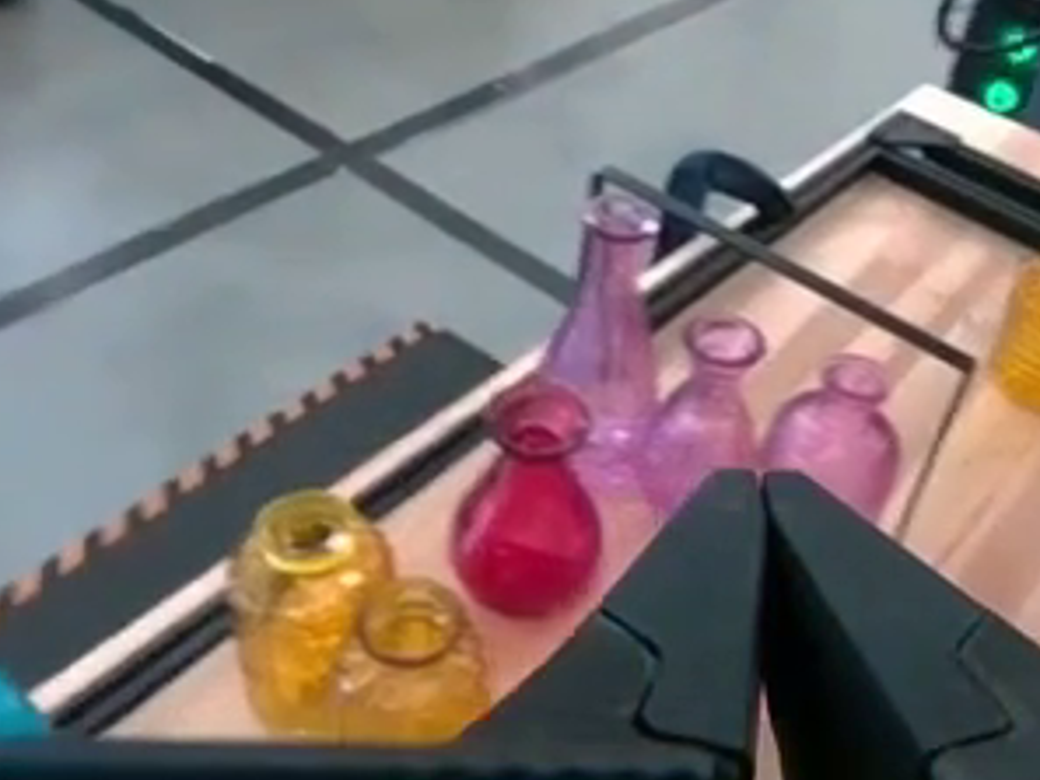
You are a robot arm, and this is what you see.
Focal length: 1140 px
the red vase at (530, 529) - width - 5.2 cm.
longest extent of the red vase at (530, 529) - 10.3 cm.
